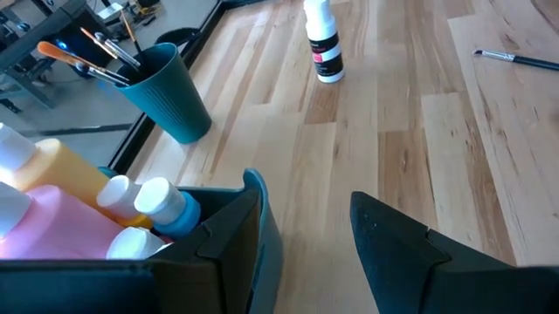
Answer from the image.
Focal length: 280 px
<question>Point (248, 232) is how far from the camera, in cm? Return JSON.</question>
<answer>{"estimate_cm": 8.2}</answer>
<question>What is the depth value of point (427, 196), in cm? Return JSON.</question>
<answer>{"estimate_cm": 23.3}</answer>
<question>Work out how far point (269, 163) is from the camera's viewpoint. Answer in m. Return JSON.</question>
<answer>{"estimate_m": 0.310}</answer>
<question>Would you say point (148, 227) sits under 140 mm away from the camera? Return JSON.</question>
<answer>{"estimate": false}</answer>
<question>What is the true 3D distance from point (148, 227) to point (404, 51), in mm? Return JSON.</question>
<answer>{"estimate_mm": 349}</answer>
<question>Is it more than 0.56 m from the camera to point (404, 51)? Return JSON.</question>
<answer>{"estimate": false}</answer>
